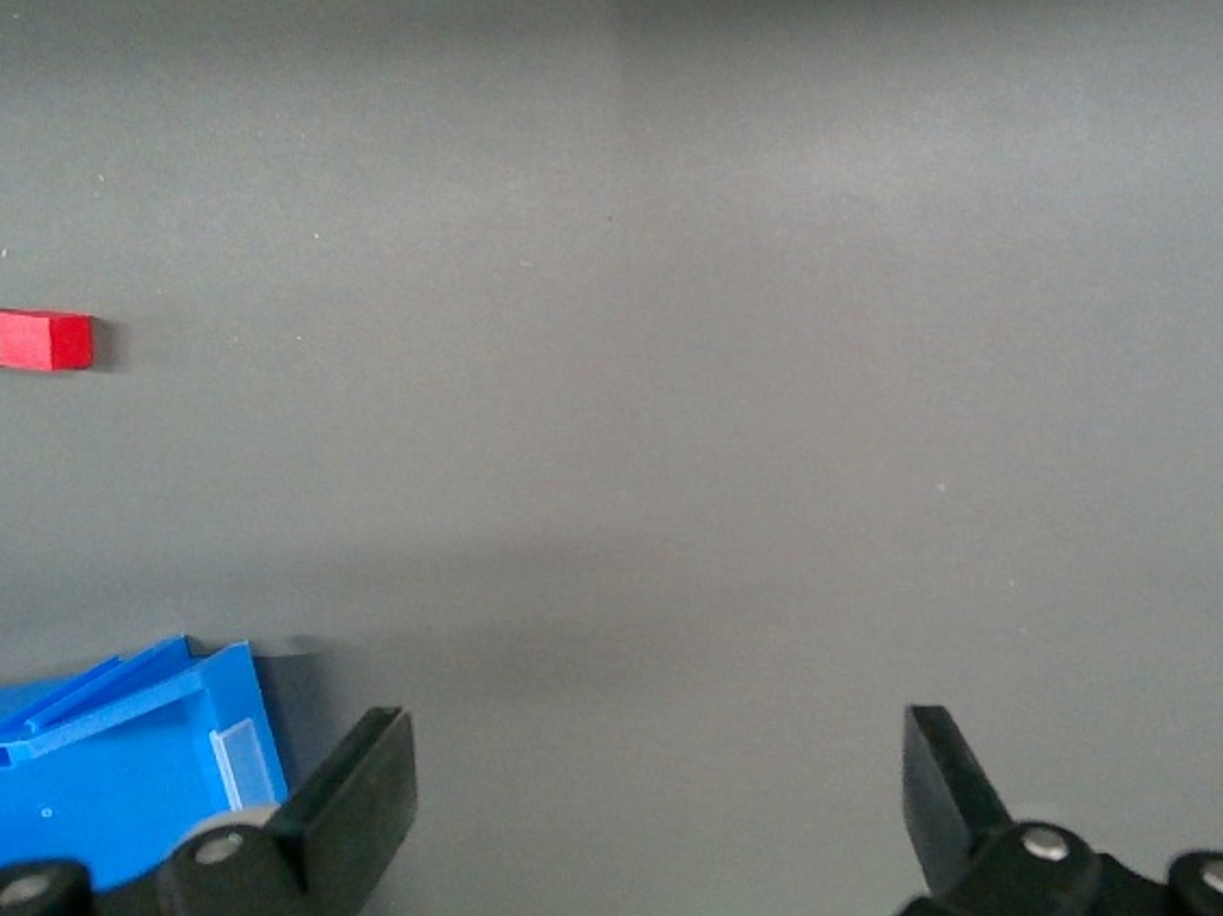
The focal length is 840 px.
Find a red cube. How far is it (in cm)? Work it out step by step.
Position in the image: (39, 340)
Endpoints: (46, 312), (46, 370)
Size in the image = 370 - 312 = 58 px
Physical size ≈ 3.9 cm
Distance = focal length × physical size / size in the image = 840 × 3.9 / 58 = 56.5 cm
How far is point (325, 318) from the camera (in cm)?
56.8
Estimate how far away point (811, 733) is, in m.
0.612
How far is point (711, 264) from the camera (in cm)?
55.4
